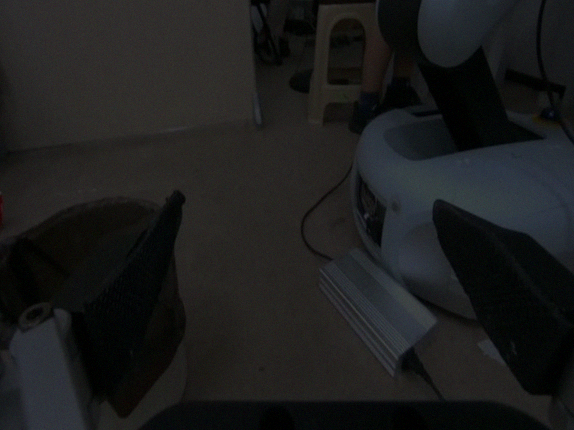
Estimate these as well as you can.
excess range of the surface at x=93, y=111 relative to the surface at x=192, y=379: 843 mm
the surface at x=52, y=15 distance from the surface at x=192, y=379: 1373 mm
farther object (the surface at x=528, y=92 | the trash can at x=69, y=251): the surface at x=528, y=92
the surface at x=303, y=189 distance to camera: 1077 mm
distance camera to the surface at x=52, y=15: 1243 mm
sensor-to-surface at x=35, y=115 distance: 1367 mm
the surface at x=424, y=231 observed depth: 597 mm
